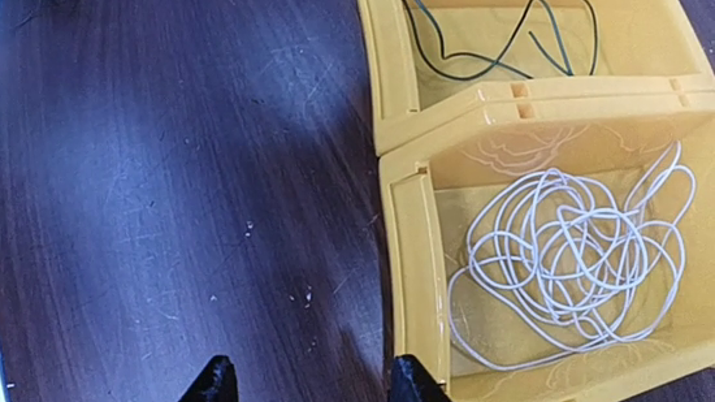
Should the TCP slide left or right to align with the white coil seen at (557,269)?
Right, that's it.
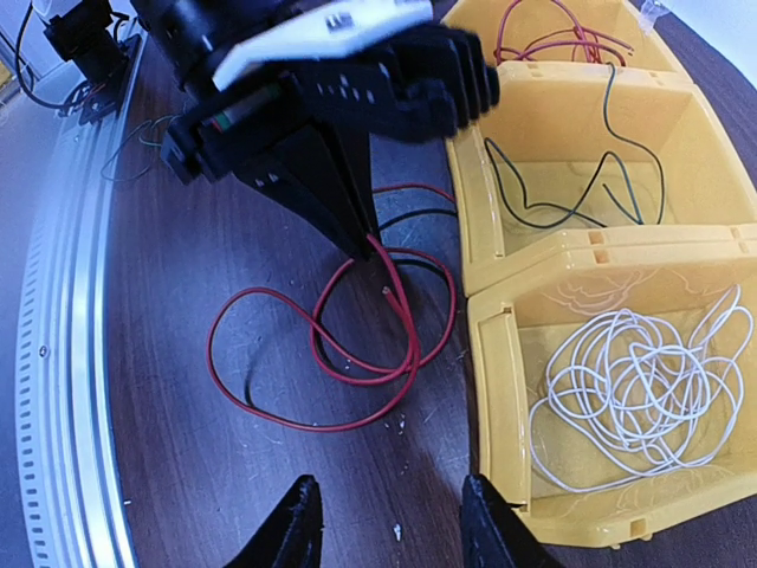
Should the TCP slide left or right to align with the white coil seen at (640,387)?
Right, that's it.
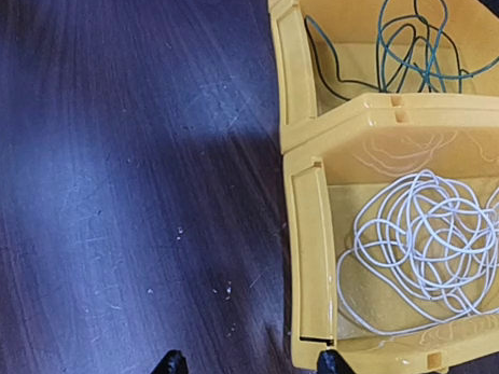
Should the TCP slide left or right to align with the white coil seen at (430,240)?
Right, that's it.
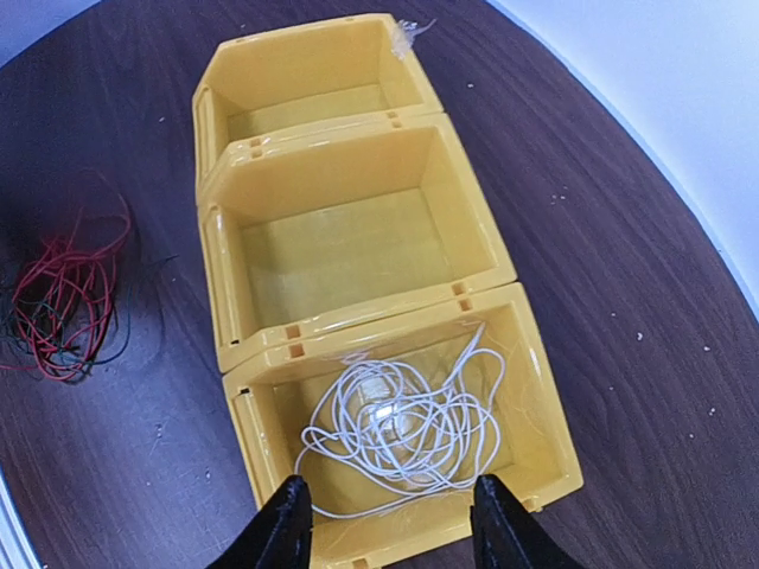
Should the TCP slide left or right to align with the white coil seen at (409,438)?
Right, that's it.
